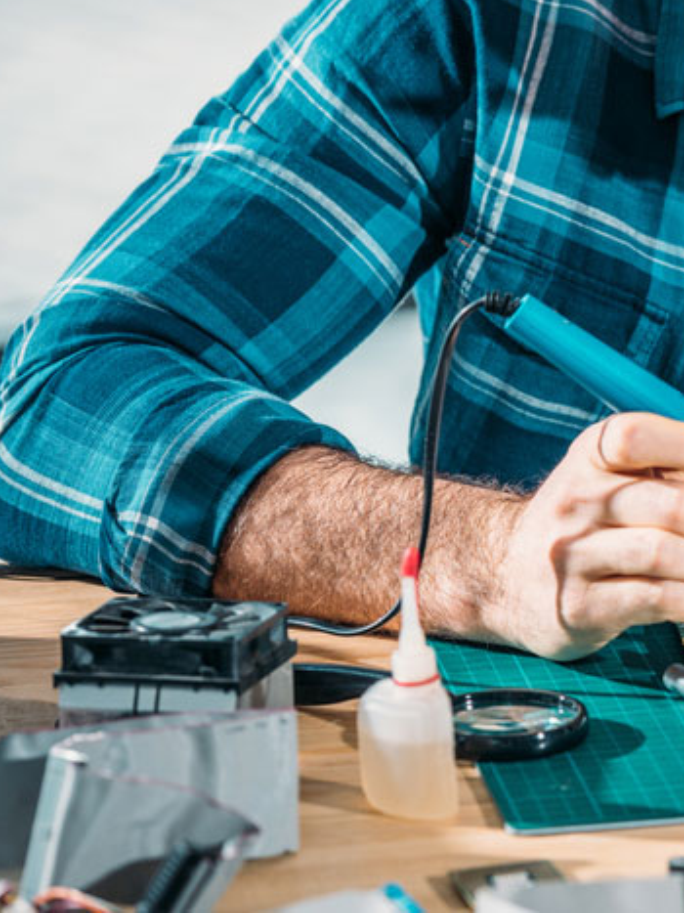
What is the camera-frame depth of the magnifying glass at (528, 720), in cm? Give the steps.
Edge pixels: (454, 724), (588, 724)
True span across the line of sight ~ 5.4 cm
Apparent span = 588 - 454 = 134 px
Focal length ~ 4840 px
Depth = focal length * true span / apparent span = 4840 * 5.4 / 134 = 195.0 cm
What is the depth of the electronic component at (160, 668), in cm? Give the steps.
Edge pixels: (55, 673), (295, 654)
True span across the line of sight ~ 9.4 cm
Apparent span = sqrt((295 - 55)**2 + (673 - 654)**2) = 241 px
Depth = focal length * true span / apparent span = 4840 * 9.4 / 241 = 188.8 cm
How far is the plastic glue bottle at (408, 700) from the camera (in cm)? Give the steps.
Edge pixels: (408, 547), (428, 820)
True span across the line of sight ~ 10.7 cm
Apparent span = sqrt((428 - 408)**2 + (820 - 547)**2) = 274 px
Depth = focal length * true span / apparent span = 4840 * 10.7 / 274 = 189.0 cm
